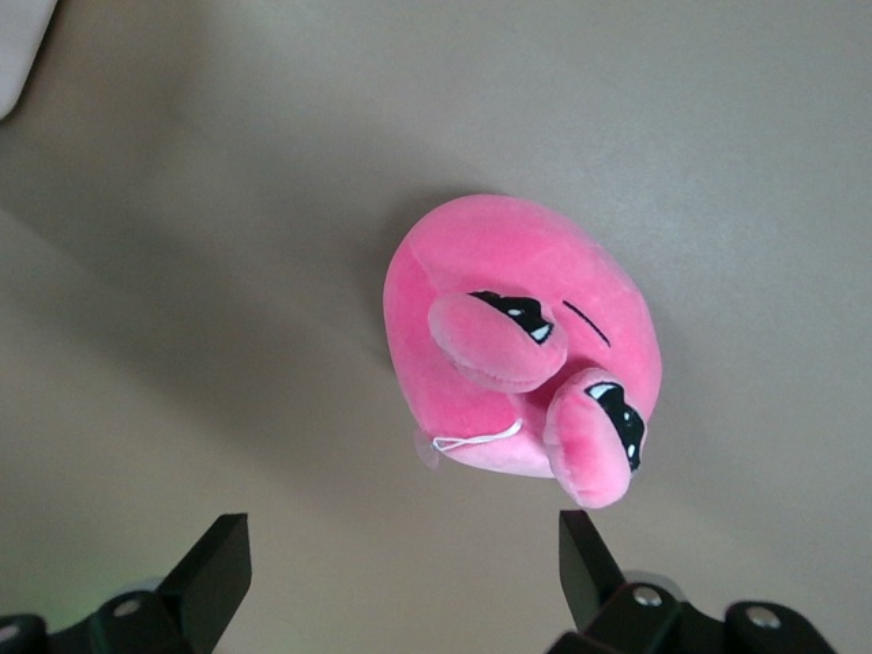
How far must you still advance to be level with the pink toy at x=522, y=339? Approximately 1.8 in
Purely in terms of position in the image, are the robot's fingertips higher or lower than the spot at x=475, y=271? Lower
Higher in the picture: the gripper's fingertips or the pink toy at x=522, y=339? The pink toy at x=522, y=339
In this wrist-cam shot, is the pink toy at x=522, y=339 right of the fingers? Yes
